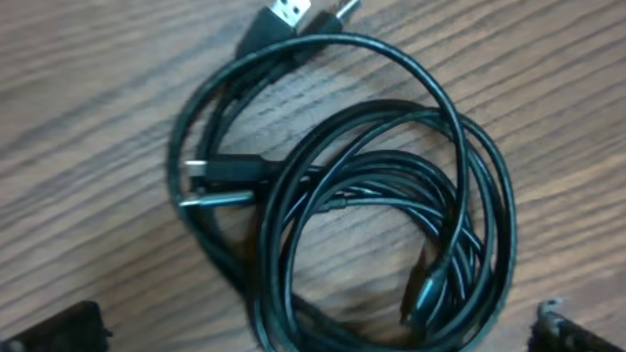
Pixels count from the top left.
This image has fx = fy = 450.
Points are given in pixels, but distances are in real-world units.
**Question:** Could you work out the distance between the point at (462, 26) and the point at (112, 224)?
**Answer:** 179 millimetres.

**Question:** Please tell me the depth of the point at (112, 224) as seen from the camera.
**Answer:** 186 millimetres.

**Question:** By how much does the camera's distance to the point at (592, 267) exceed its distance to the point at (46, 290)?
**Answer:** 34 millimetres.

